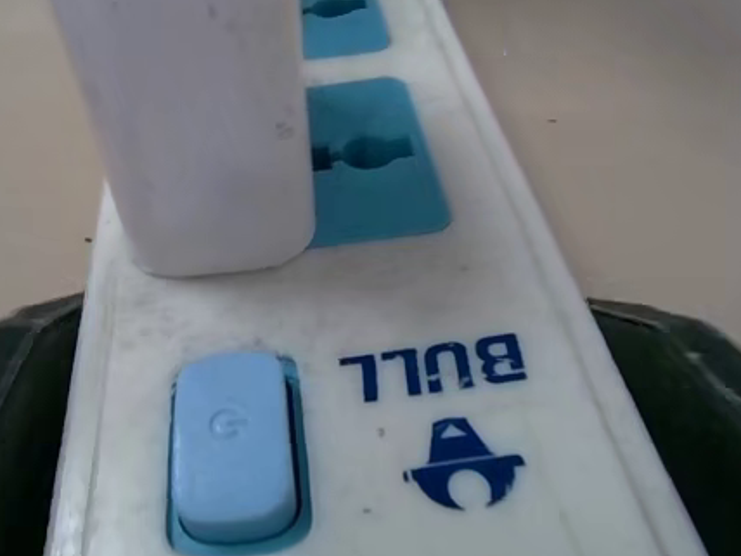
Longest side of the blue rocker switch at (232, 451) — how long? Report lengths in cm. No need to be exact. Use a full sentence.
The longest visible dimension of the blue rocker switch at (232, 451) is 2 centimetres.

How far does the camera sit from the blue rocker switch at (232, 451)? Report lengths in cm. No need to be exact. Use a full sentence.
The estimated depth of the blue rocker switch at (232, 451) from the camera is 6 centimetres.

